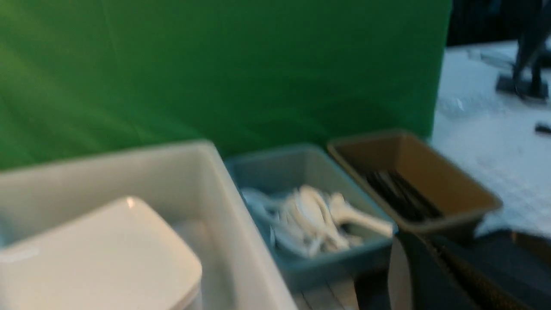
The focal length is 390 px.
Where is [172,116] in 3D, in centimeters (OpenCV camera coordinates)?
(-18.0, -7.4, 67.2)

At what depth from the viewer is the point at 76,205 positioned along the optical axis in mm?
631

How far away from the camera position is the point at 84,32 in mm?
561

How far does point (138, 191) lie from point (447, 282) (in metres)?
0.634

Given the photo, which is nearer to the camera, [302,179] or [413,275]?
[413,275]

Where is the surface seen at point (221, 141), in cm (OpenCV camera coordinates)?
(-10.4, -3.5, 73.3)

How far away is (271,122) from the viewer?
2.485 feet

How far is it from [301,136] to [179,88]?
0.271 meters

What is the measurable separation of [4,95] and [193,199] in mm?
329

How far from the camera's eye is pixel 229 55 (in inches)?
25.82

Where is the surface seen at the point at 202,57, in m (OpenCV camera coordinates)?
(-0.123, -0.169, 0.640)

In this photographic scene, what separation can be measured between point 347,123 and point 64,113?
532 millimetres

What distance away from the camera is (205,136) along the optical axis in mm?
715

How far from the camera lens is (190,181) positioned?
0.695 m

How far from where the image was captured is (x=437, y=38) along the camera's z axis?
0.821 metres

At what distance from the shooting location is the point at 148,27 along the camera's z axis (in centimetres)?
58.7

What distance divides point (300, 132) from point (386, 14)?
0.909 feet

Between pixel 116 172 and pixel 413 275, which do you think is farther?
pixel 116 172

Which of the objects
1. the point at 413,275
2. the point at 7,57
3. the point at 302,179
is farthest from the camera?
the point at 302,179

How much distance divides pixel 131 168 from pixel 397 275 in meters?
0.595

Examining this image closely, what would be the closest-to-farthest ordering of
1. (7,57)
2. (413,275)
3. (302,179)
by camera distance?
(413,275) → (7,57) → (302,179)

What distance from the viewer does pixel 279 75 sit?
0.713m
